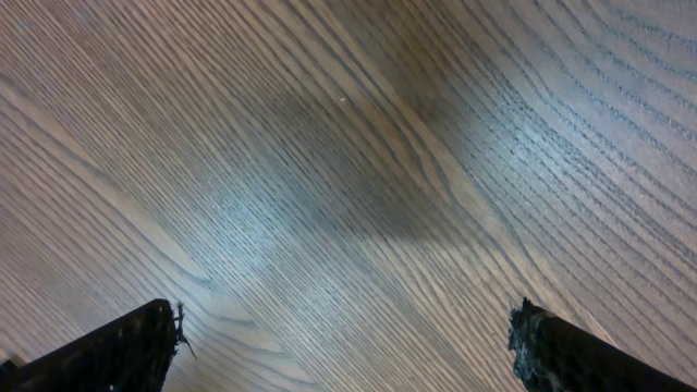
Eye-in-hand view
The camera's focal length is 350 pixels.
The spot at (609,94) closer than the spot at (342,266)? (yes/no)
Answer: Yes
Compute the depth of the spot at (321,17) in camera coordinates. [meters] Reply in plain English.
Answer: I'd say 0.168 m.
What depth would a depth sensor at the camera report for the spot at (449,319)? [meters] Reply in plain English.
Answer: 0.205 m, roughly.
how far away is the spot at (249,68) from the camera in this shot
[meters] Reply in plain English.
Answer: Estimated at 0.182 m.
please estimate depth for the spot at (109,259)
[meters] Reply in plain English.
Answer: 0.237 m.
What distance separates the spot at (249,68) from the spot at (449,319)? [meters] Reply in plain English.
Answer: Approximately 0.177 m.
What depth does the camera see the spot at (49,90) at? [meters] Reply in plain English.
Answer: It's 0.206 m away.
